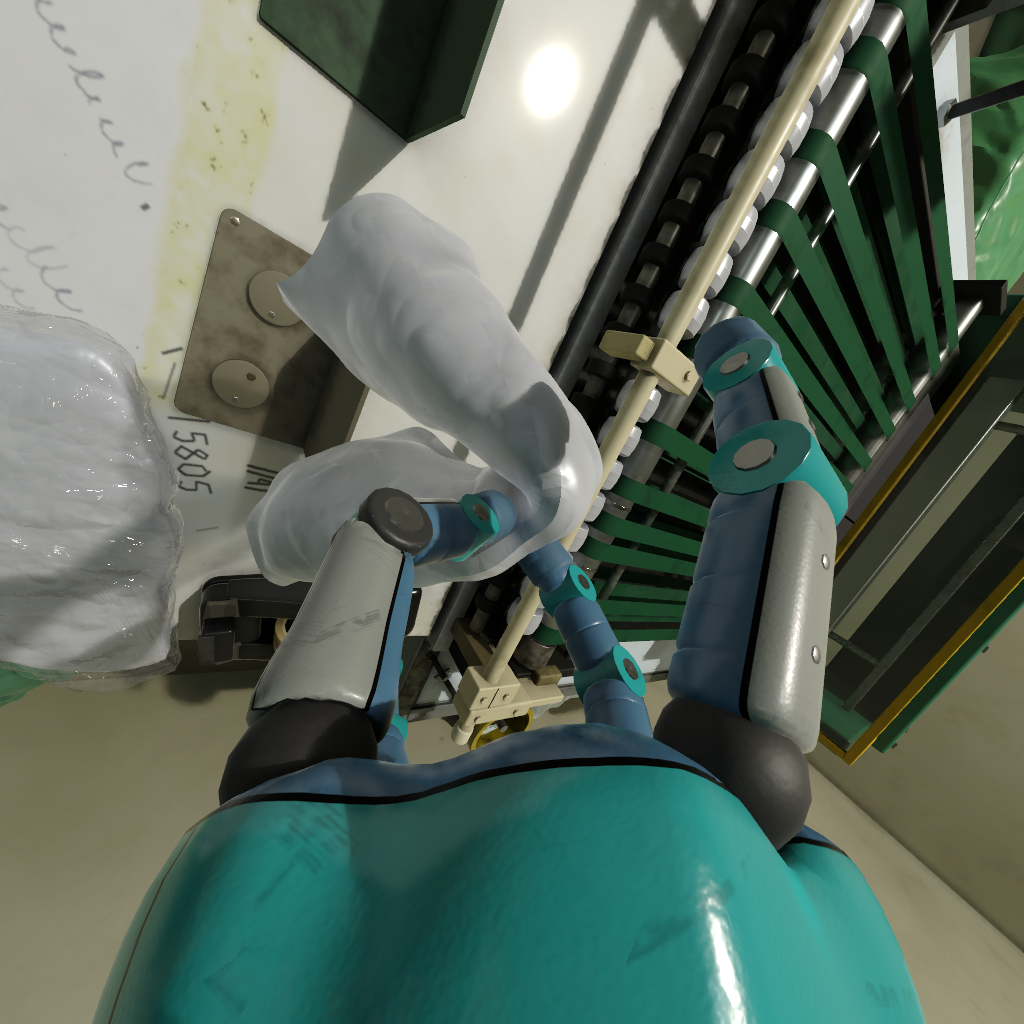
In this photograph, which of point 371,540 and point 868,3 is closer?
point 371,540

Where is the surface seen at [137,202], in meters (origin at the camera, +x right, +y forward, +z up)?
(-0.206, 0.208, 0.171)

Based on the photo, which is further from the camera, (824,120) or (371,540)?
(824,120)

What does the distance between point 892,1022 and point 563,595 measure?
8.9cm

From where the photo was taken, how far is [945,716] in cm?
168.7

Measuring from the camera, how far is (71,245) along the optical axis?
203 millimetres

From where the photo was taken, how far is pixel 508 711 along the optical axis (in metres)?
0.373

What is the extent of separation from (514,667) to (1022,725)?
244.7 cm

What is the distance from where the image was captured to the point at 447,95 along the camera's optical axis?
0.205 meters

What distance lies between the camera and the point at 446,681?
0.538 meters

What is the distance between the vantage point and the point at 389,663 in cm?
5.2

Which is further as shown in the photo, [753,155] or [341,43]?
[753,155]

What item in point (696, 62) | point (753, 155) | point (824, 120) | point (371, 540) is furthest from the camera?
point (696, 62)

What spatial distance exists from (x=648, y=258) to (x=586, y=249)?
56mm

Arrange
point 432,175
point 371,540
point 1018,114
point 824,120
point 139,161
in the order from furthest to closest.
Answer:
point 1018,114, point 824,120, point 432,175, point 139,161, point 371,540

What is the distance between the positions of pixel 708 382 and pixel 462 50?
0.257 meters

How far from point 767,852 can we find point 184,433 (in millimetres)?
351

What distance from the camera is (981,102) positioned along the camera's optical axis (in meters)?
0.487

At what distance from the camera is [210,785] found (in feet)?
2.765

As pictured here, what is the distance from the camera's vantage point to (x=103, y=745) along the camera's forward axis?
0.826 meters

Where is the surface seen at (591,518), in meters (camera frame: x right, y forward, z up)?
(0.076, 0.362, -0.006)

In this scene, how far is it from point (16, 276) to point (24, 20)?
0.110 m

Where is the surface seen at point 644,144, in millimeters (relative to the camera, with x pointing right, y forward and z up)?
(115, 327, 319)
